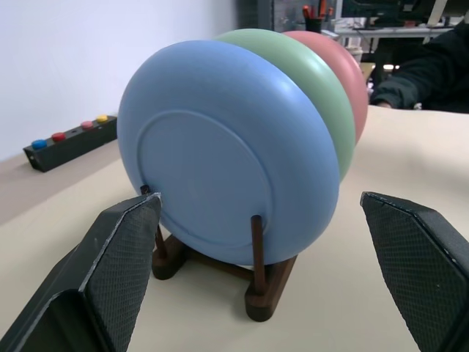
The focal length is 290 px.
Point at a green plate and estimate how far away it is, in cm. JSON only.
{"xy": [283, 51], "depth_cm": 22.3}
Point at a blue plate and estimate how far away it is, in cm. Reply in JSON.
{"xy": [218, 131], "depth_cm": 17.7}
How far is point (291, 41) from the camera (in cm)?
22.8
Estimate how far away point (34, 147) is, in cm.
50.2
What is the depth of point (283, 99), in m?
0.166
